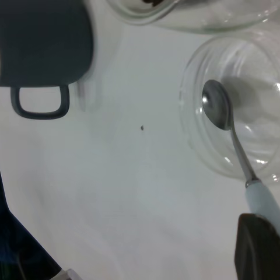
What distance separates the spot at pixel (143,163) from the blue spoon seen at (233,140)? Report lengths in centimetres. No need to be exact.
12 centimetres.
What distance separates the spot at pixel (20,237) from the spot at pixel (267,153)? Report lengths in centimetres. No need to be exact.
207 centimetres.
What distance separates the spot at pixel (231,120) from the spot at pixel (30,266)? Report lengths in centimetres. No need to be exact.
222 centimetres.
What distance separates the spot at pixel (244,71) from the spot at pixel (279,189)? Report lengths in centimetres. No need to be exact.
7 centimetres.
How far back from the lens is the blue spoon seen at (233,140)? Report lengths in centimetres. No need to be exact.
20 centimetres.
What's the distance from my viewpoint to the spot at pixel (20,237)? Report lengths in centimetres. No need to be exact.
204 centimetres.
